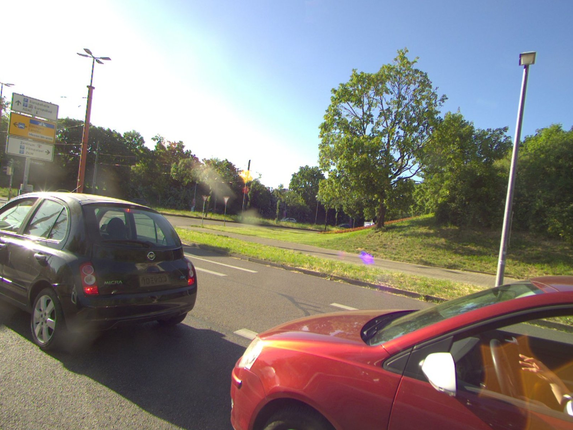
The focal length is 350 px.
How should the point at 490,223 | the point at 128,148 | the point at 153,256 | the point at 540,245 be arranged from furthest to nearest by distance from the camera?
1. the point at 128,148
2. the point at 490,223
3. the point at 540,245
4. the point at 153,256

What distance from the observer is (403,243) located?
20092mm

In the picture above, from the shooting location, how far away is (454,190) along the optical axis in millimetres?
22385

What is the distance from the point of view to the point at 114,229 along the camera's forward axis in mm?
4648

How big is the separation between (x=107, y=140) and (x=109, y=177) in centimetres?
654

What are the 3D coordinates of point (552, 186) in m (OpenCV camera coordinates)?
(14.61, -1.51, 19.29)

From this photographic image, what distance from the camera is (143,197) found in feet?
233

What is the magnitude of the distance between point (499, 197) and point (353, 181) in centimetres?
813

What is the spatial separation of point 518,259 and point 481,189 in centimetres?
553

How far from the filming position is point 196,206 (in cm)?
7583

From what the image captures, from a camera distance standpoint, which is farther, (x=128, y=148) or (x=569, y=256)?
(x=128, y=148)

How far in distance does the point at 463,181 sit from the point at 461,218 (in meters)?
2.71

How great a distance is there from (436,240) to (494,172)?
16.5 ft

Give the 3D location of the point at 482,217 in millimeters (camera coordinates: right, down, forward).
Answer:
(11010, 128, 19641)

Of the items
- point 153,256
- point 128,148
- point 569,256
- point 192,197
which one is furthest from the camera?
point 192,197

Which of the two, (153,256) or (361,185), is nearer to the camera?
(153,256)

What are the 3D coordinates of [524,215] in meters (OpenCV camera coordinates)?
(12.54, 0.04, 18.42)

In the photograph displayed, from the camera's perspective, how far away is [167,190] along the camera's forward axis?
74.1 m

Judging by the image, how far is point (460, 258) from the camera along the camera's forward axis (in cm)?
1679

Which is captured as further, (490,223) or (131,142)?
(131,142)

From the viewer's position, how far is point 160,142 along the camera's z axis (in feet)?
246

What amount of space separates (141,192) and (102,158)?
10.6m

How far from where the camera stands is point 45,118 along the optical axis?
20.8 metres
